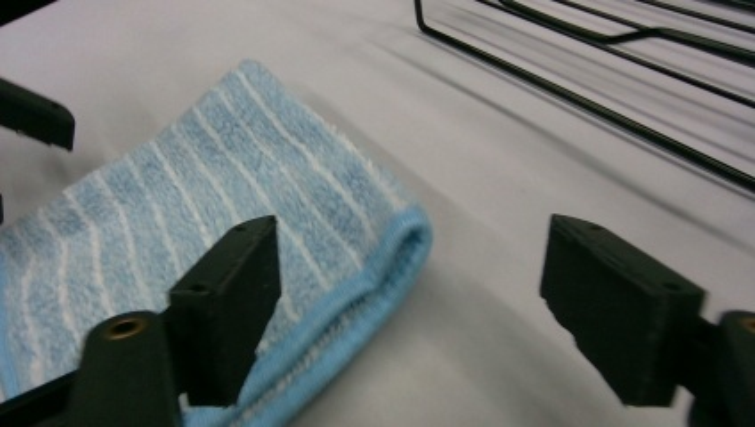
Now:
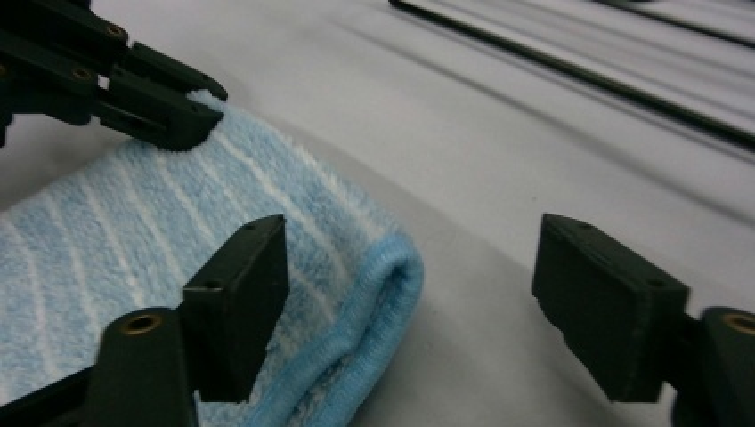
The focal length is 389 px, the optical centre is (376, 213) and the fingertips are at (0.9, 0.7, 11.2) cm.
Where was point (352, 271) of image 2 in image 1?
[379, 233]
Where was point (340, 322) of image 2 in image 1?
[367, 270]
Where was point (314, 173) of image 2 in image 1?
[355, 157]
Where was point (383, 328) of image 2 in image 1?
[398, 277]
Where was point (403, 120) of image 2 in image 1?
[424, 124]
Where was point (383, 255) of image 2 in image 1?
[404, 221]
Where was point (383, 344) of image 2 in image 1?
[397, 289]
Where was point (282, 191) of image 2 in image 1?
[327, 168]
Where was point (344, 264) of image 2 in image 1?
[373, 228]
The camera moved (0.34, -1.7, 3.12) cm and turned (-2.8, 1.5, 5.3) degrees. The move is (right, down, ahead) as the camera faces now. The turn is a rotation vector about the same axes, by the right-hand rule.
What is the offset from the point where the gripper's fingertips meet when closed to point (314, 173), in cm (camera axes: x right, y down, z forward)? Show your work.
Same point in image 1: (355, 157)
Lens distortion: small
Without the rotation = (355, 157) rotated by (2.8, -1.5, -5.3) degrees = (339, 140)
Parallax in y = 140 - 173 = -33 px
Pixels from centre = 140 - 213 = -73 px
Depth = (focal length · move down - pixels from centre · move ahead) / parallax = (389 · (-1.7) - (-73) · 3.12) / (-33) = (-661.3 - (-227.76)) / (-33) = -433.54 / (-33) = 13.1 cm
Right of the camera = (x - centre x) · depth / focal length = (314 - 376) · 13.1 / 389 = -2.1 cm
Down from the camera = (y - centre y) · depth / focal length = (173 - 213) · 13.1 / 389 = -1.3 cm
Offset = (right, down, depth) - fingertips = (-2.1, -1.3, 13.1) - (0.9, 0.7, 11.2) = (-3.0, -2.0, 1.9) cm
Between the fingers? no
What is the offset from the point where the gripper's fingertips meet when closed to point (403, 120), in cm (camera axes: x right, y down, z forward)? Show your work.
Same point in image 1: (424, 124)
Lens distortion: small
Without the rotation = (424, 124) rotated by (2.8, -1.5, -5.3) degrees = (405, 100)
Parallax in y = 100 - 120 = -20 px
Pixels from centre = 100 - 213 = -113 px
Depth = (focal length · move down - pixels from centre · move ahead) / parallax = (389 · (-1.7) - (-113) · 3.12) / (-20) = (-661.3 - (-352.56)) / (-20) = -308.74 / (-20) = 15.4 cm
Right of the camera = (x - centre x) · depth / focal length = (403 - 376) · 15.4 / 389 = 1.1 cm
Down from the camera = (y - centre y) · depth / focal length = (120 - 213) · 15.4 / 389 = -3.7 cm
Offset = (right, down, depth) - fingertips = (1.1, -3.7, 15.4) - (0.9, 0.7, 11.2) = (0.2, -4.4, 4.2) cm
Between the fingers? no
